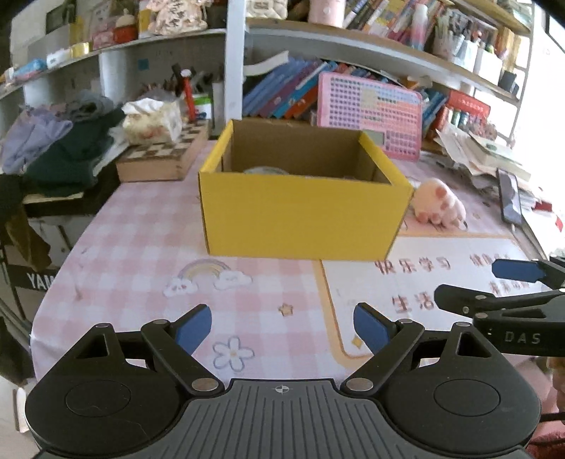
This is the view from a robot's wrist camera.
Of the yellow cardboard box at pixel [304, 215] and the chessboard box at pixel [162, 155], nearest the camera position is the yellow cardboard box.
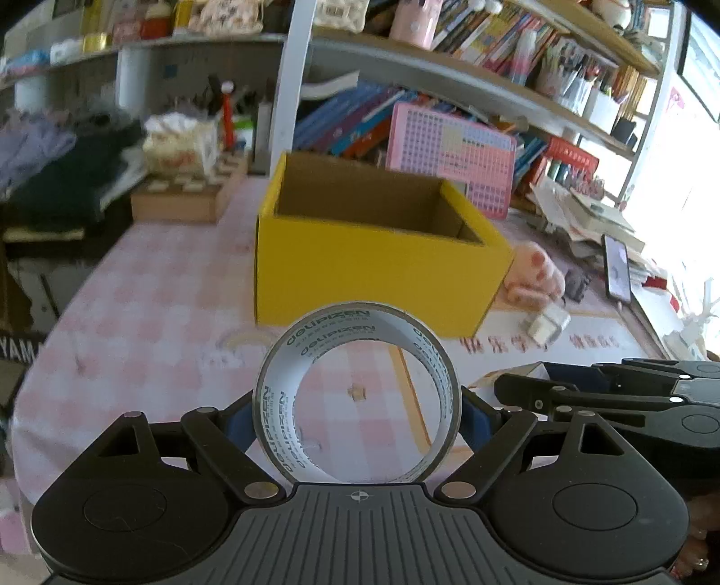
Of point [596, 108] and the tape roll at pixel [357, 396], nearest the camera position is the tape roll at pixel [357, 396].
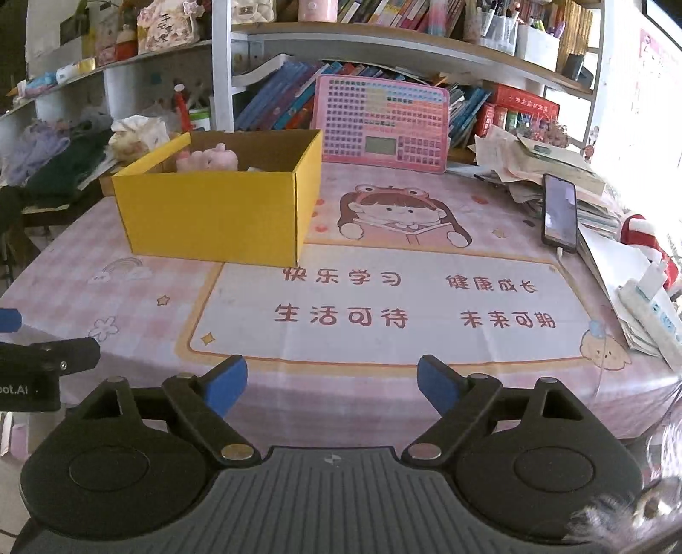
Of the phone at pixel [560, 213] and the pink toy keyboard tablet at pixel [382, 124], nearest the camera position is the phone.
